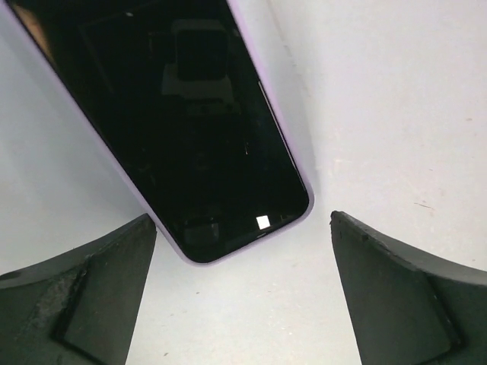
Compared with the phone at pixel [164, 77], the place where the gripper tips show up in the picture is lower.
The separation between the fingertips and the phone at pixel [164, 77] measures 7 centimeters.
